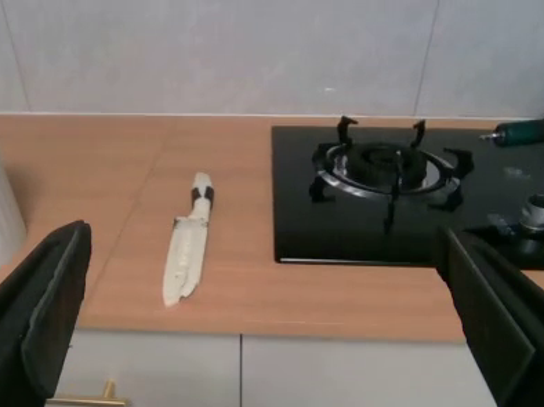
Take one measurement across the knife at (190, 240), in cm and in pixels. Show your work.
Actual size: about 3.7 cm
Endpoints: (172, 237), (204, 243)
Size in the image = sqrt((204 - 172)^2 + (243 - 237)^2) = 33 px
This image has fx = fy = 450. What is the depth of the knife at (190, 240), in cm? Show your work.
Depth = focal length * actual size / size in the image = 450 * 3.7 / 33 = 50.5 cm
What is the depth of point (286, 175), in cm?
64.0
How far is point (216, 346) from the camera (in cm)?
49.6
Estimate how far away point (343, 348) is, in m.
0.493
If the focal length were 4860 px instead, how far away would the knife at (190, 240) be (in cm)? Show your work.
Depth = focal length * actual size / size in the image = 4860 * 3.7 / 33 = 544.9 cm
